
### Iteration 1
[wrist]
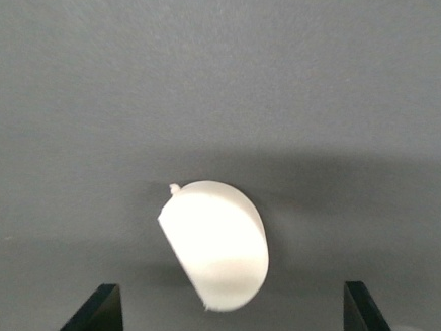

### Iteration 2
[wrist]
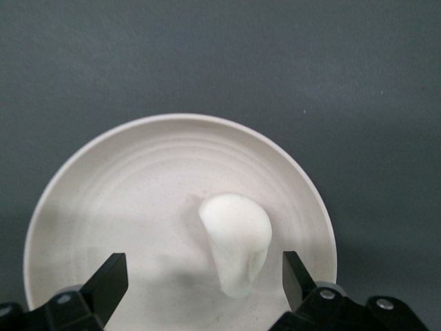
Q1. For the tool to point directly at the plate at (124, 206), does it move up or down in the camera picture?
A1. Up.

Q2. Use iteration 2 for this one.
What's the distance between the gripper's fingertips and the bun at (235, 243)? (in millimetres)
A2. Approx. 28 mm.

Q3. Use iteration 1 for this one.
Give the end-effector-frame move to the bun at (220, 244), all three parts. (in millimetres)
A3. 9 mm left, 19 mm up and 30 mm forward.

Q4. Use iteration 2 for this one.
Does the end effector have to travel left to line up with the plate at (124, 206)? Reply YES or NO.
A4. YES.

